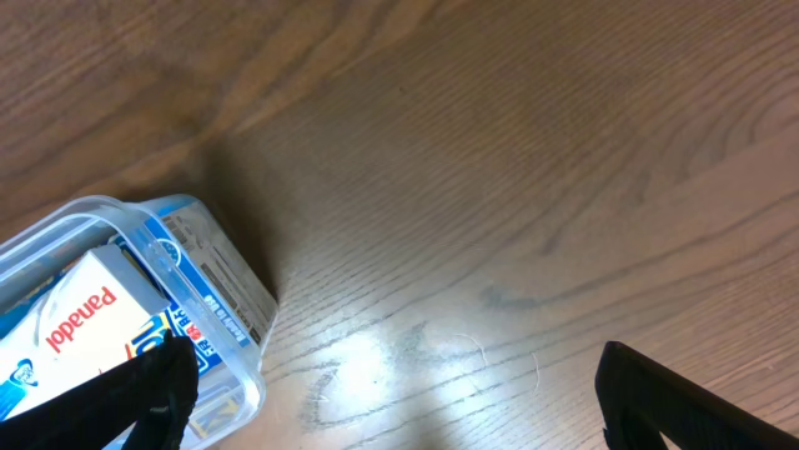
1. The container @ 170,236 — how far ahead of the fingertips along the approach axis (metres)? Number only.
0.109
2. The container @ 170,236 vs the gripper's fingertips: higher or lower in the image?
Higher.
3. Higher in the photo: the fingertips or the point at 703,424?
The fingertips.
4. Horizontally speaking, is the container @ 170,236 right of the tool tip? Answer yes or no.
No.
